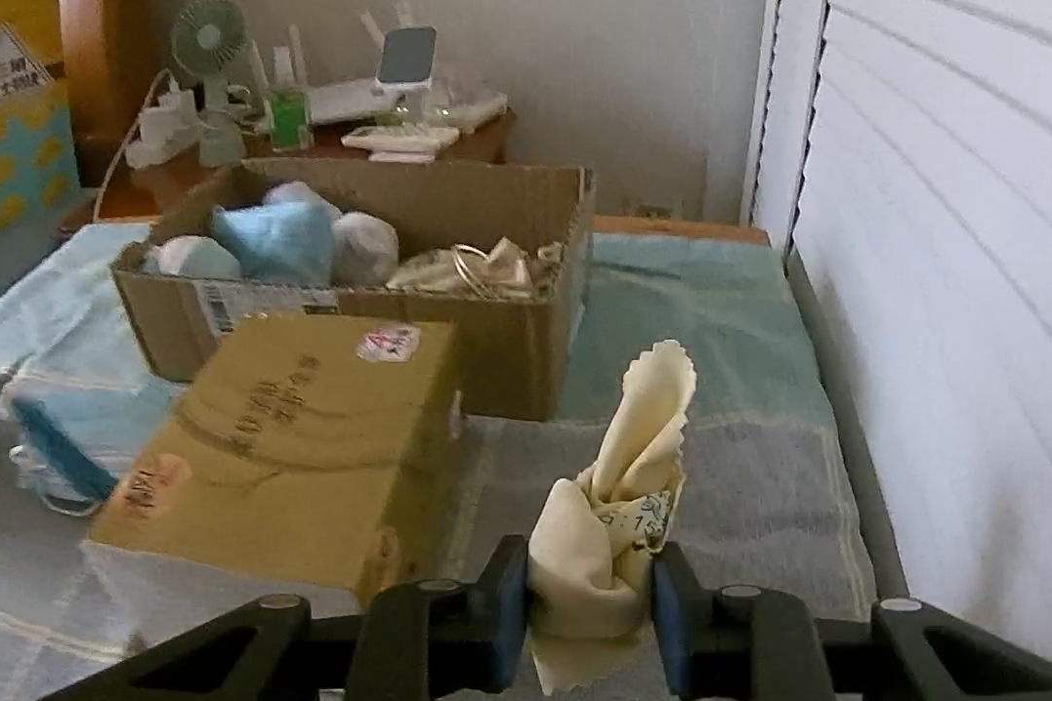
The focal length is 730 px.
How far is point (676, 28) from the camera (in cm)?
88.6
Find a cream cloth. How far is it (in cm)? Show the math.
Position in the image: (603, 522)
Edge pixels: (546, 500), (667, 532)
Apparent size = sqrt((667 - 546)^2 + (532 - 500)^2) = 125 px
Physical size: about 2.4 cm
Distance from the camera = focal length * physical size / apparent size = 730 * 2.4 / 125 = 14.0 cm
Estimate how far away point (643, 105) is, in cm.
95.5
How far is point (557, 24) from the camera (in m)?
0.896
